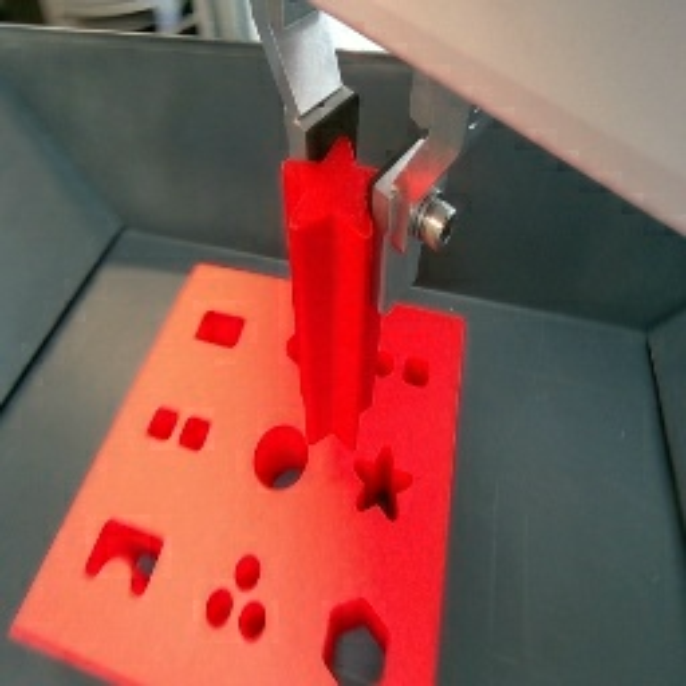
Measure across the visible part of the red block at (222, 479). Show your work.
True span ≈ 23.0 cm
Endpoints: (92, 468), (447, 498)
Span in pixels = √((447 − 92)² + (498 − 468)²) = 356 px
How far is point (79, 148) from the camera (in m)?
0.43
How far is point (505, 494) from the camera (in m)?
0.30
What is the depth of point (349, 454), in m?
0.27
